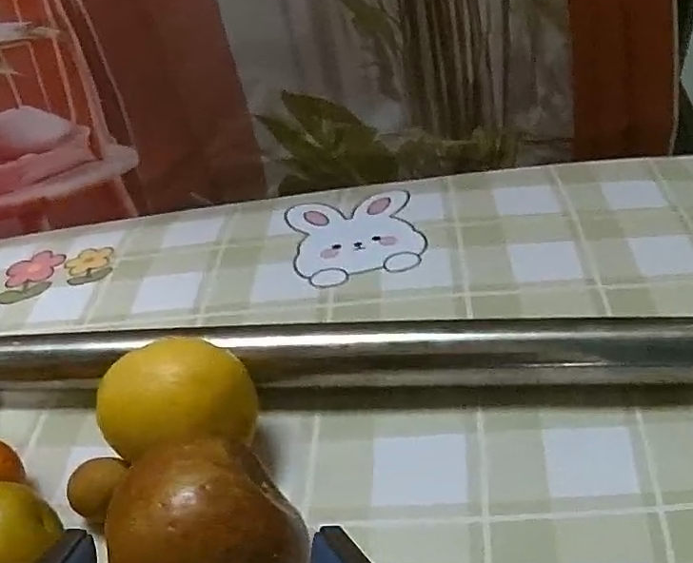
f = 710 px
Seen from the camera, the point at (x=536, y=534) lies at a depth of 22.6 cm.
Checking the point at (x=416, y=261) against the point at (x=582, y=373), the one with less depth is the point at (x=582, y=373).
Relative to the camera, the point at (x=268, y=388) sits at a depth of 28.6 cm.
